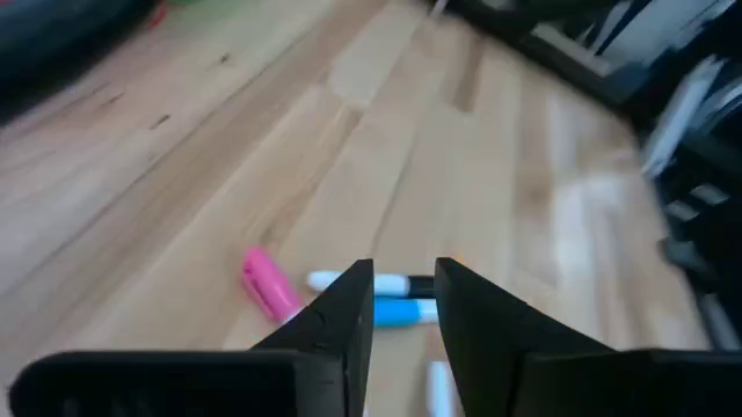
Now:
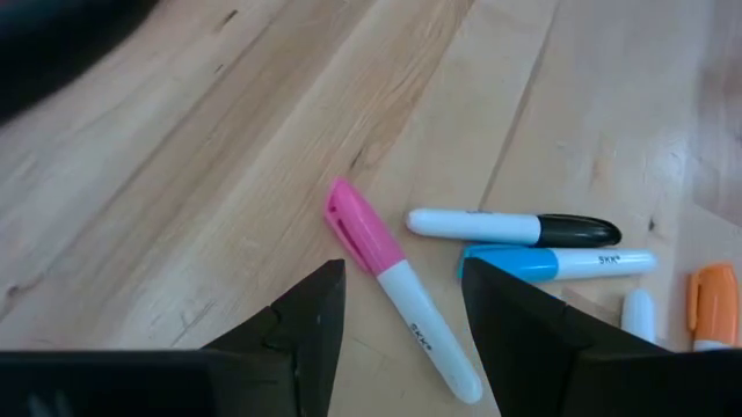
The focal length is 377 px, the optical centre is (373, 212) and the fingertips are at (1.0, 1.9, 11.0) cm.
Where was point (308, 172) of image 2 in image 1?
[227, 242]
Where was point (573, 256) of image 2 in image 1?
[431, 305]
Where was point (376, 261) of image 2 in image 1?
[282, 310]
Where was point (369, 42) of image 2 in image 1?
[278, 146]
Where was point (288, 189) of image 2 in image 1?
[209, 255]
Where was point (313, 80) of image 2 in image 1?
[233, 172]
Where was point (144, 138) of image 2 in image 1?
[80, 211]
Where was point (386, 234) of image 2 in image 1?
[291, 291]
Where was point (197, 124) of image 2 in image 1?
[130, 202]
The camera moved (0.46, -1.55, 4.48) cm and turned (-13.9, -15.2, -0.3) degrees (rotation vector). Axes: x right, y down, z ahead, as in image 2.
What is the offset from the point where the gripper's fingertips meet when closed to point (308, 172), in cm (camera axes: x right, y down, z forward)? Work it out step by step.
Match in image 1: (227, 242)
Lens distortion: small
With the camera's turn undone = (227, 242) rotated by (13.9, 15.2, 0.3) degrees = (333, 150)
Disparity in x = 333 − 308 = 25 px
Pixels from centre = 333 − 373 = -40 px
Depth = (focal length × move right − pixels from centre × move ahead) / disparity = (377 × 0.46 − (-40) × 4.48) / 25 = (173.42 − (-179.2)) / 25 = 352.62 / 25 = 14.1 cm
Right of the camera = (x − centre x) × depth / focal length = (308 − 373) × 14.1 / 377 = -2.4 cm
Down from the camera = (y − centre y) × depth / focal length = (172 − 212) × 14.1 / 377 = -1.5 cm
From the fingertips = (right, down, depth) − fingertips = (-2.4, -1.5, 14.1) − (1.0, 1.9, 11.0) = (-3.4, -3.4, 3.1) cm
Between the fingers? no
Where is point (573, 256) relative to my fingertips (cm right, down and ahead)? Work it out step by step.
Match in image 1: (431, 305)
Lens distortion: small
With the camera's turn undone = (431, 305) rotated by (13.9, 15.2, 0.3) degrees = (537, 215)
Disparity in y = 215 − 256 = -41 px
Pixels from centre = 215 − 212 = 3 px
Depth = (focal length × move down − pixels from centre × move ahead) / disparity = (377 × (-1.55) − 3 × 4.48) / (-41) = (-584.35 − 13.44) / (-41) = -597.79 / (-41) = 14.6 cm
Right of the camera = (x − centre x) × depth / focal length = (573 − 373) × 14.6 / 377 = 7.7 cm
Down from the camera = (y − centre y) × depth / focal length = (256 − 212) × 14.6 / 377 = 1.7 cm
From the fingertips = (right, down, depth) − fingertips = (7.7, 1.7, 14.6) − (1.0, 1.9, 11.0) = (6.7, -0.2, 3.6) cm
Between the fingers? no
